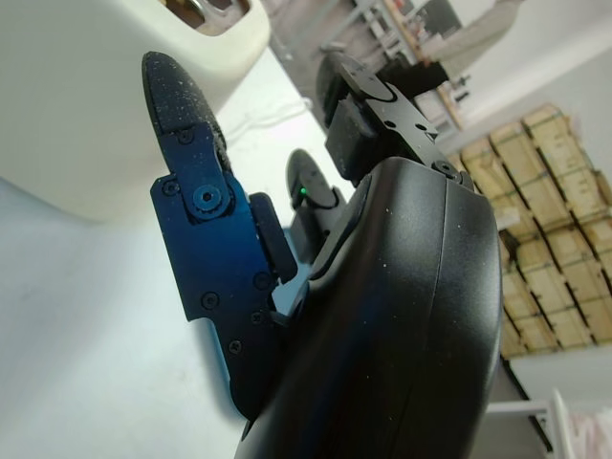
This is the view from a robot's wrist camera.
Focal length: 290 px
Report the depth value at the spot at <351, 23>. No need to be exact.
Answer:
Roughly 2.2 m.
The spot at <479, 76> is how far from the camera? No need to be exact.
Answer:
I'd estimate 2.5 m.
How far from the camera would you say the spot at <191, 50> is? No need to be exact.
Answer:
Approximately 0.1 m.
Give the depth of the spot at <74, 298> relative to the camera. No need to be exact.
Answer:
The camera is 0.2 m from the spot at <74, 298>.
